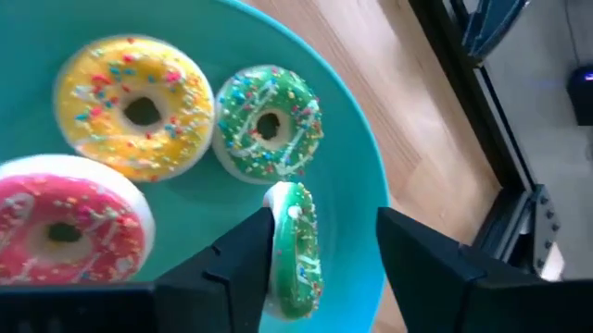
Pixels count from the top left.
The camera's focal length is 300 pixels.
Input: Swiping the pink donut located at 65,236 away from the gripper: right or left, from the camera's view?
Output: left
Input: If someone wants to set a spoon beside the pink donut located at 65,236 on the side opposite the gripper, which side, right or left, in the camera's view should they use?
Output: left
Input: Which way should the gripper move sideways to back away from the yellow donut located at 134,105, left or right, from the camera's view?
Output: right
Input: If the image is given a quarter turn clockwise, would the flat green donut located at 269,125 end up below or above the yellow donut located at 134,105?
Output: below
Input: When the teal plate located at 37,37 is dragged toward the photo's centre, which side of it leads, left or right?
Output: right
